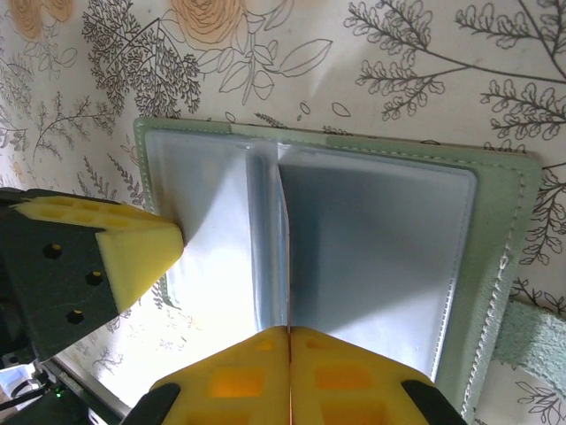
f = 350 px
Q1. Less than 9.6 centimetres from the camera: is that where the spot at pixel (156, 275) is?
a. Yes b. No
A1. b.

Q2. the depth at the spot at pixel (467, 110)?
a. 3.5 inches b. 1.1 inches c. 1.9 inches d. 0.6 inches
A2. a.

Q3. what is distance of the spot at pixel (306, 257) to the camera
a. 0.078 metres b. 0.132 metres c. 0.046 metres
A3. b.

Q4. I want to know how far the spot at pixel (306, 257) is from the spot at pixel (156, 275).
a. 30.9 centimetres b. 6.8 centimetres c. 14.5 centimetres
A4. b.

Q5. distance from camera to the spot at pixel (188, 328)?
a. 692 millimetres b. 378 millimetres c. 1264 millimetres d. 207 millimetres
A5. d.

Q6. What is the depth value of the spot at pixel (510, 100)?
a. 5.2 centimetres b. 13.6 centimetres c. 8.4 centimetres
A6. c.

